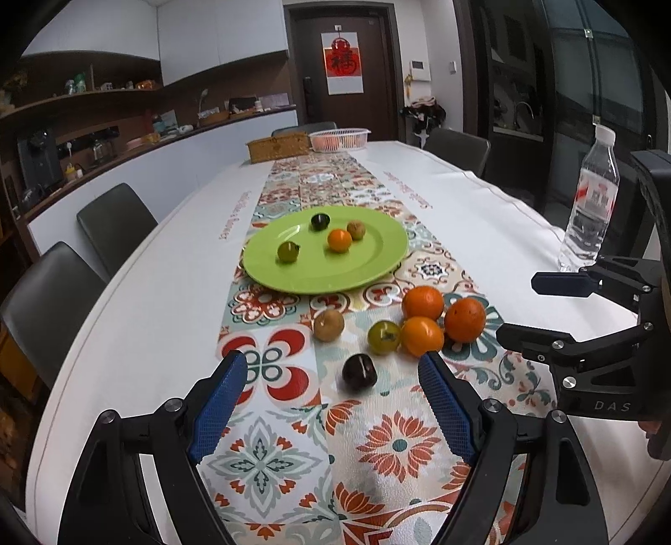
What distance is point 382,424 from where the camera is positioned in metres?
0.17

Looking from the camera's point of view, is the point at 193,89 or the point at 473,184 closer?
the point at 473,184

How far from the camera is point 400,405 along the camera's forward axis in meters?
0.18

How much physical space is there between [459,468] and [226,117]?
2328mm

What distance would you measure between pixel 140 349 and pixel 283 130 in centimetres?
130.7

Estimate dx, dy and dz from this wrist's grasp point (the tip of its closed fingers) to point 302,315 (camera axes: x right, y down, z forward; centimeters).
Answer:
(-3.0, -0.4, 13.2)

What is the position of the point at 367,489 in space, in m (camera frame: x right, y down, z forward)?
(0.023, 0.133, 0.128)

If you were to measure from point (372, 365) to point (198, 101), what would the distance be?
2.46 m

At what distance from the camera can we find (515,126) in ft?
6.12

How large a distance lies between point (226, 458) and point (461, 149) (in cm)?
92.6

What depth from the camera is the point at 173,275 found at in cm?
35.5

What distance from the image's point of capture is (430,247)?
1.103ft

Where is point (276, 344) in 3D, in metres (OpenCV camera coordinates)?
(-0.053, 0.057, 0.235)

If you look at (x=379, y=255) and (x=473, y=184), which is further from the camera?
(x=473, y=184)

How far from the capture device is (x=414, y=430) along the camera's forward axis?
0.16m

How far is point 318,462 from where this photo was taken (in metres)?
0.15

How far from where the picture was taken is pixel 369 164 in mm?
737

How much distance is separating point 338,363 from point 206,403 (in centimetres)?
14.9

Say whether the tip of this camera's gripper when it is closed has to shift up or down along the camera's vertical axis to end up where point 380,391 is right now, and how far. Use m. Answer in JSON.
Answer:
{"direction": "down", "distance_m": 0.049}

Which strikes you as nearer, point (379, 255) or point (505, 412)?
point (505, 412)

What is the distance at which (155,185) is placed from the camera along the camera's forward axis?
116.2cm

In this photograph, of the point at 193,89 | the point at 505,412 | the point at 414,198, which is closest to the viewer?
the point at 505,412

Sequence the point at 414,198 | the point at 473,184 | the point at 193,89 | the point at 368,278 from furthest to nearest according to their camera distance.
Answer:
the point at 193,89 > the point at 473,184 > the point at 414,198 > the point at 368,278

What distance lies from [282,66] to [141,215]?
1695 millimetres

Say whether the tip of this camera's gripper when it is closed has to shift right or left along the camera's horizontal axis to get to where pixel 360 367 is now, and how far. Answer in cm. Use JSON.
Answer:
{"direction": "right", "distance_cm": 2.1}

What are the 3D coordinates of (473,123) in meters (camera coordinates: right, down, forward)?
(1.069, -1.225, 1.453)

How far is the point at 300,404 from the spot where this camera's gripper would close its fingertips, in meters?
0.08
